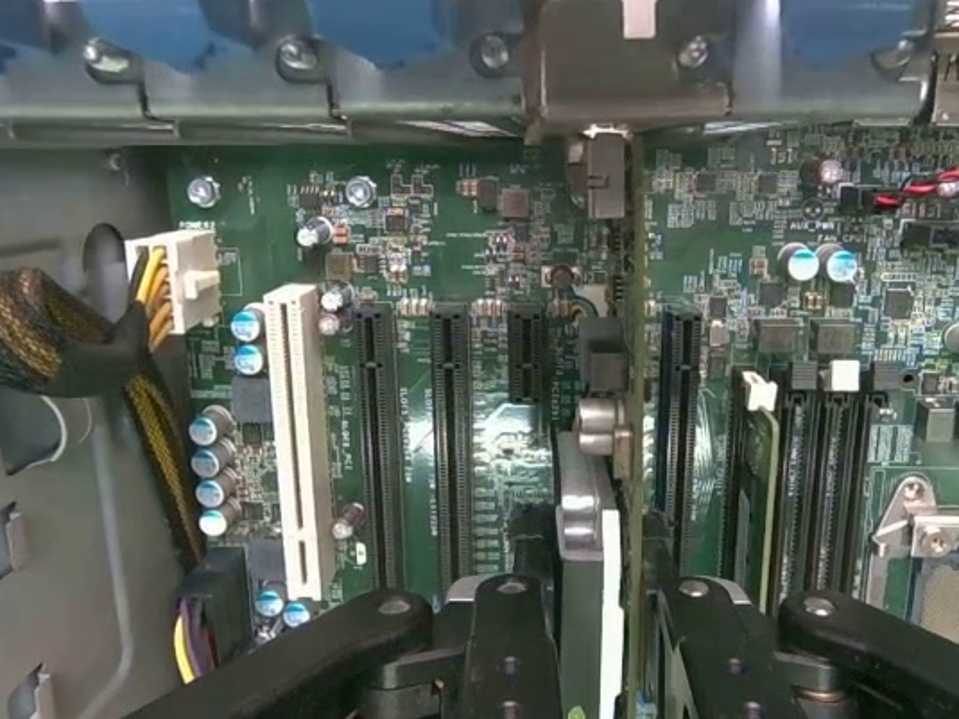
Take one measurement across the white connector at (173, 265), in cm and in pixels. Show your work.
True size ≈ 2.4 cm
Opposite edges: (168, 231), (184, 330)
Size in the image = √((184 − 168)² + (330 − 231)²) = 100 px
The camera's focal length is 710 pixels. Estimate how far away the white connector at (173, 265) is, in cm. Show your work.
Distance = focal length × true size / size in the image = 710 × 2.4 / 100 = 17.0 cm
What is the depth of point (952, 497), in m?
0.198
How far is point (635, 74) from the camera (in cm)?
7.2
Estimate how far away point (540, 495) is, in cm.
20.0
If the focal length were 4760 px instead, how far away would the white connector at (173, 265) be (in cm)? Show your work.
Distance = focal length × true size / size in the image = 4760 × 2.4 / 100 = 114.2 cm
